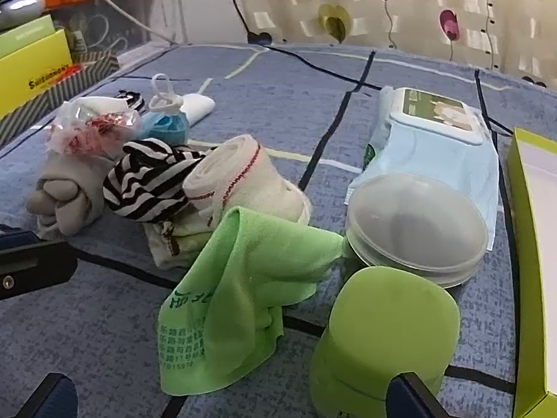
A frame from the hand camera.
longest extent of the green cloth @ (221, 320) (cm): 9
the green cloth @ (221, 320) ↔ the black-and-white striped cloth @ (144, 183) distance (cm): 10
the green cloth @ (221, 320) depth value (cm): 16
